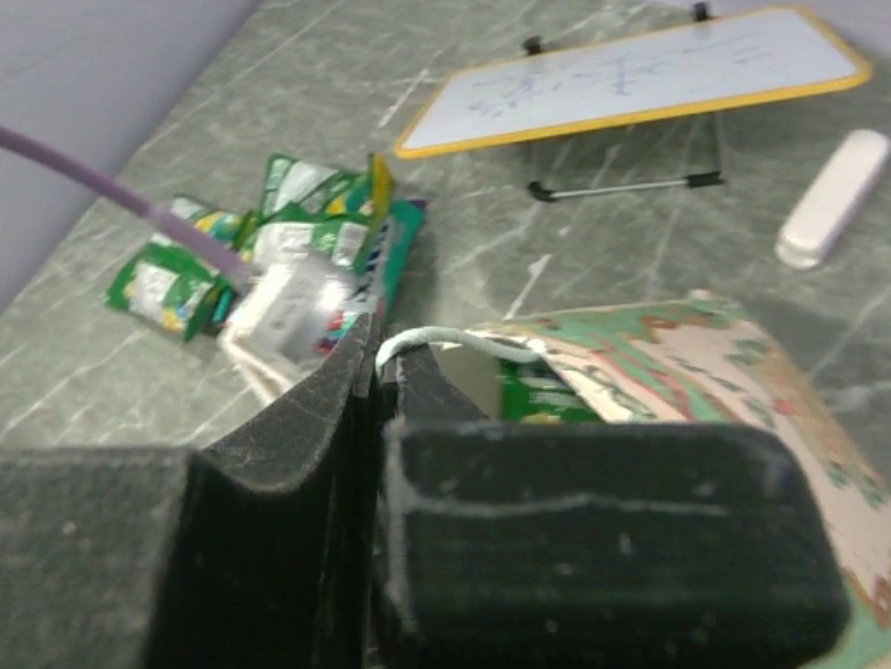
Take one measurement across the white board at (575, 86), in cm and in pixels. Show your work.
Actual span ≈ 30.0 cm
Endpoints: (417, 113), (843, 42)
Apparent span = √((843 − 417)² + (113 − 42)²) = 432 px
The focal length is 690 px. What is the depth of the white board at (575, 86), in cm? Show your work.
Depth = focal length × actual span ÷ apparent span = 690 × 30.0 ÷ 432 = 47.9 cm
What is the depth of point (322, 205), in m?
0.566
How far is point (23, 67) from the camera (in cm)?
70.0
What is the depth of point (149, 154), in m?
0.790
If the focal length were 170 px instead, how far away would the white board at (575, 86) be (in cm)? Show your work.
Depth = focal length × actual span ÷ apparent span = 170 × 30.0 ÷ 432 = 11.8 cm
